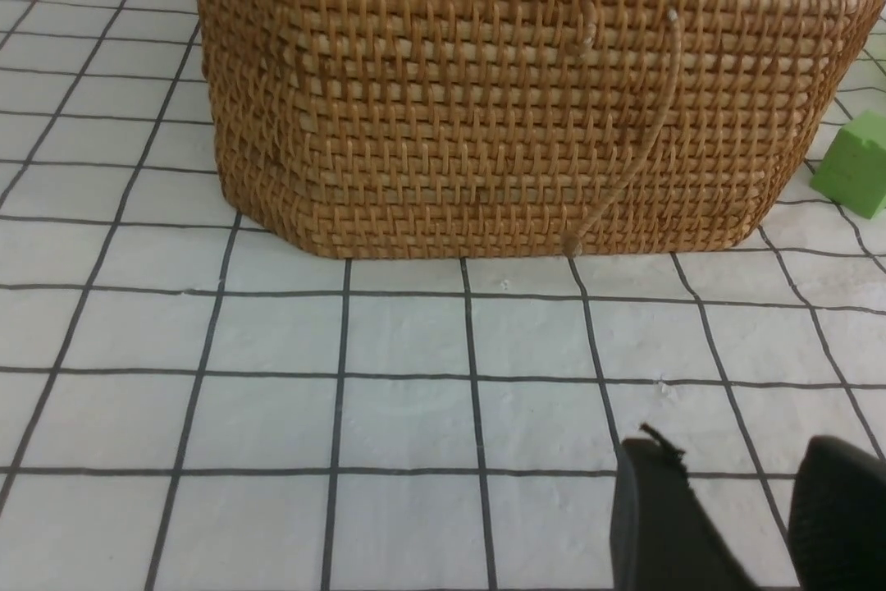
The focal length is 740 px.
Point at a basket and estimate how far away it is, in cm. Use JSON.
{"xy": [491, 122], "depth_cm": 26.3}
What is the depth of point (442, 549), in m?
0.214
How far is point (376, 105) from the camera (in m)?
0.253
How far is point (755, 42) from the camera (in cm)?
25.8
